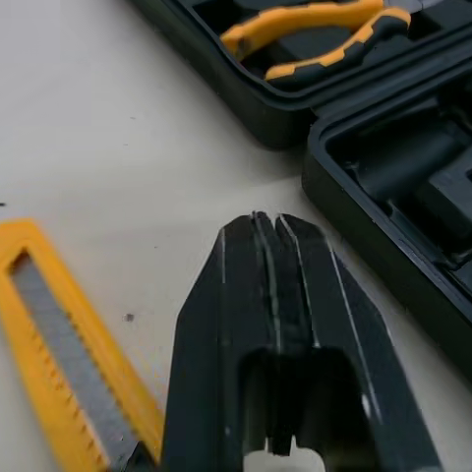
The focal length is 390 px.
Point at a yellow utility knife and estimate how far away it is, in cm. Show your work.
Pixel: (62, 359)
Endpoints: (18, 370), (107, 329)
Size in pixels = √((107 - 18)² + (370 - 329)²) = 98 px
True size ≈ 3.0 cm
Depth = focal length · true size / size in pixels = 390 · 3.0 / 98 = 11.9 cm
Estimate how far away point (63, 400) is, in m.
0.116
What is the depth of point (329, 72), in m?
0.170
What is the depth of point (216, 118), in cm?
17.8
